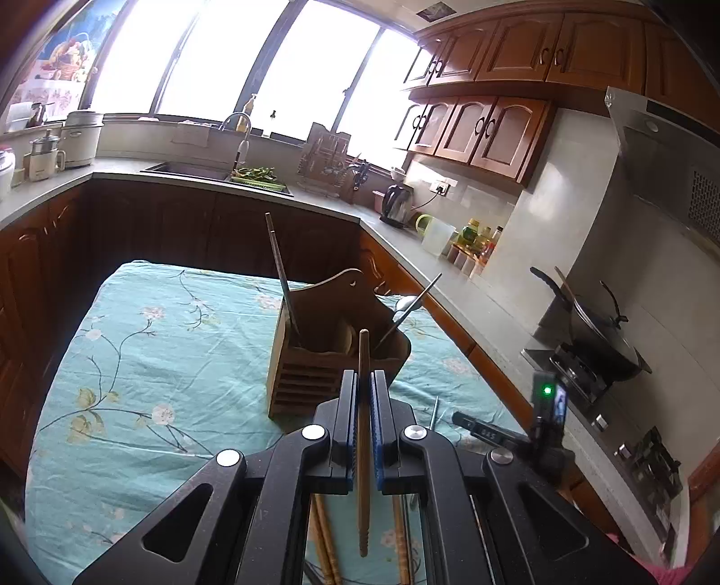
### What's the range from the camera to the spot at 263,368?
A: 33 cm B: 265 cm C: 132 cm D: 66 cm
A: 33 cm

### Tell me if the spot at 188,466 is beyond 40 cm from the camera.
A: No B: Yes
A: No

### Which is nearer to us in this shot, the spot at 306,109 or the spot at 249,269?
A: the spot at 306,109 B: the spot at 249,269
B: the spot at 249,269

### Report the depth value at the spot at 185,322.
A: 33 cm B: 52 cm C: 22 cm
A: 33 cm

